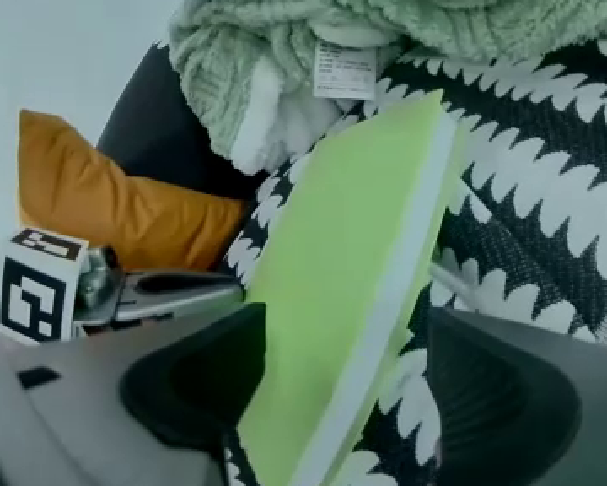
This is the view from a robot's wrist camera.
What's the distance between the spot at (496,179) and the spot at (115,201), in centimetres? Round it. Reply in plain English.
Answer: The distance from the spot at (496,179) to the spot at (115,201) is 37 centimetres.
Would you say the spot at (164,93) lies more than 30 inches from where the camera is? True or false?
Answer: False
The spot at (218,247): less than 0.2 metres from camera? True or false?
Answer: False
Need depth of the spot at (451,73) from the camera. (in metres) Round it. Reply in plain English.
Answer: In this image, the depth of the spot at (451,73) is roughly 0.16 metres.
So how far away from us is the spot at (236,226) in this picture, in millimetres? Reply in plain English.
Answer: The z-distance from the camera to the spot at (236,226) is 356 millimetres.
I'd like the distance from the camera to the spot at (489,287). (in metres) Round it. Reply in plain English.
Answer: Seen from the camera, the spot at (489,287) lies at a depth of 0.12 metres.
